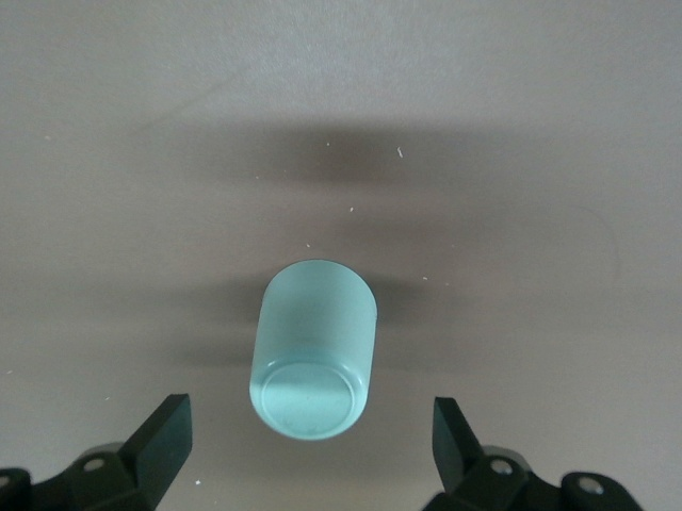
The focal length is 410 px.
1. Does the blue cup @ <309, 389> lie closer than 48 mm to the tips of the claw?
Yes
